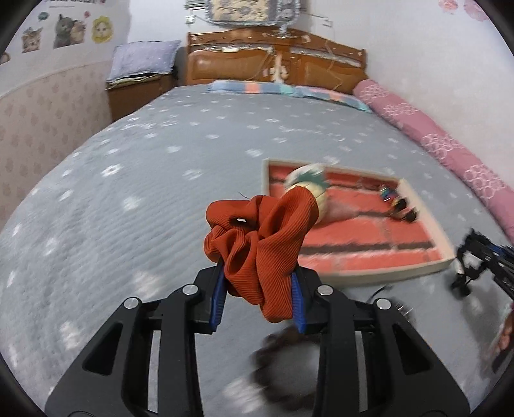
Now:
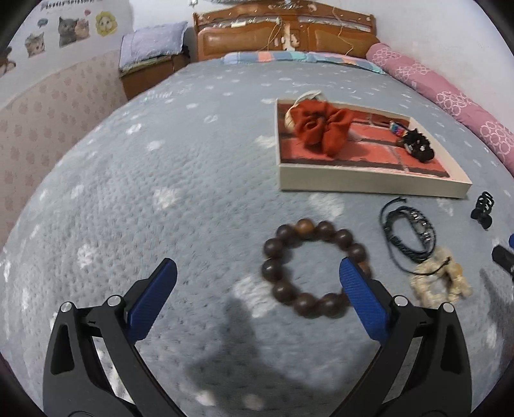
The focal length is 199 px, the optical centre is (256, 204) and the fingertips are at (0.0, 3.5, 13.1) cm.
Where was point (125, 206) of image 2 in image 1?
[103, 288]
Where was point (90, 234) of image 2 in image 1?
[70, 312]
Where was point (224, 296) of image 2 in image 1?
[217, 396]
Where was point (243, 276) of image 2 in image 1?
[234, 379]
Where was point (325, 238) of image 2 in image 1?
[313, 344]
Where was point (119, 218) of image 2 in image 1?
[97, 303]
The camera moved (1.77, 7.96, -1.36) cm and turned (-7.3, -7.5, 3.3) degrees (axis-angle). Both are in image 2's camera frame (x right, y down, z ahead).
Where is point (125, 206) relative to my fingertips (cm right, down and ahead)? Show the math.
Same point in image 1: (103, 288)
Lens distortion: too large to triangulate
Estimated depth ≈ 21.2 cm
Right of the camera ≈ -16.7 cm
Down from the camera ≈ 0.2 cm
Offset = (right, down, depth) − fingertips = (-16.7, 0.2, 21.2) − (0.0, 3.5, 13.1) = (-16.7, -3.3, 8.1) cm
Is that point where the fingertips would close? no
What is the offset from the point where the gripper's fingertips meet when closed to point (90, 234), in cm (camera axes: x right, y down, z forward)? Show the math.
Same point in image 1: (70, 312)
Lens distortion: too large to triangulate
Estimated depth ≈ 18.0 cm
Right of the camera ≈ -20.6 cm
Down from the camera ≈ 3.8 cm
Offset = (right, down, depth) − fingertips = (-20.6, 3.8, 18.0) − (0.0, 3.5, 13.1) = (-20.6, 0.3, 4.9) cm
Is that point where the fingertips would close? no
